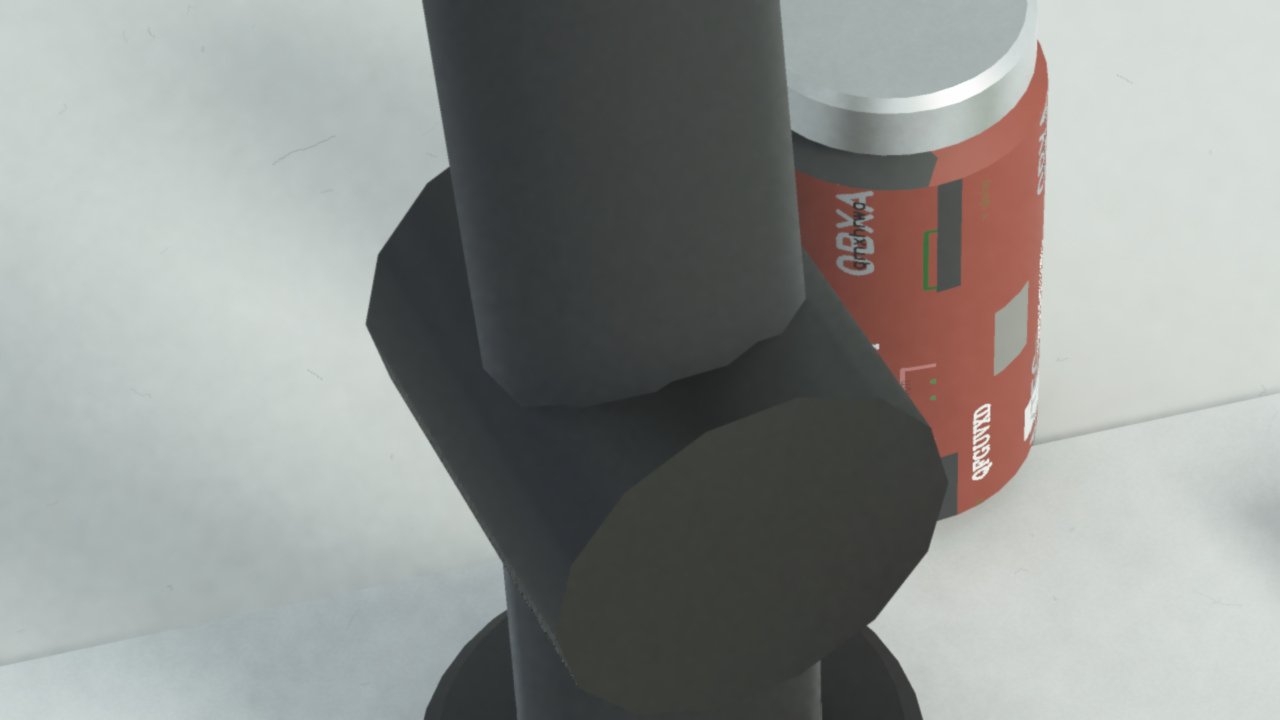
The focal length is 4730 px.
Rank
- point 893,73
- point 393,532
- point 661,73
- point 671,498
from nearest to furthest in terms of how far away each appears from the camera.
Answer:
point 661,73 → point 671,498 → point 893,73 → point 393,532

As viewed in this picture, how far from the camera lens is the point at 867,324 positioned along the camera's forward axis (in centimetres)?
92.2

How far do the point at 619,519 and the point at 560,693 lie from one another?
0.08 metres

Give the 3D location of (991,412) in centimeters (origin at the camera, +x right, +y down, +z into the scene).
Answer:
(7.1, 1.1, 95.1)

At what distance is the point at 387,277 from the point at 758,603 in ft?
0.29

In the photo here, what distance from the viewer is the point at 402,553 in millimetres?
978

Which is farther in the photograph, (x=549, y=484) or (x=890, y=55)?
(x=890, y=55)

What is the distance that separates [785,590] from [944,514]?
0.529 ft

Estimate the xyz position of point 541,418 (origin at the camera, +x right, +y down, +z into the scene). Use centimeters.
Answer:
(-1.6, 1.0, 79.0)

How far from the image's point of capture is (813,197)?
0.90 m

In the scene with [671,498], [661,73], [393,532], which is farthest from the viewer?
[393,532]

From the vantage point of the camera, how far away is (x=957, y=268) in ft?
3.00

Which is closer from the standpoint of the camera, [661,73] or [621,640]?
[661,73]

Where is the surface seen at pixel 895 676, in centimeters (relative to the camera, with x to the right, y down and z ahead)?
(4.9, 6.1, 90.5)

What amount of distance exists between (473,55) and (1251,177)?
0.35m

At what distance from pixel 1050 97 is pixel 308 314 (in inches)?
6.89

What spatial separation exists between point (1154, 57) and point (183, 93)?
220 mm

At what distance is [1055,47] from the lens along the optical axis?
107.2cm

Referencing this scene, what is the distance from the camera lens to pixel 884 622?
95.7 cm

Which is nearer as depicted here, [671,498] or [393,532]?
[671,498]

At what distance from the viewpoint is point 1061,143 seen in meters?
1.05

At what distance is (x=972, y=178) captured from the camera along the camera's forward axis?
0.90m

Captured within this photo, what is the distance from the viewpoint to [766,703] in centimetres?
85.2
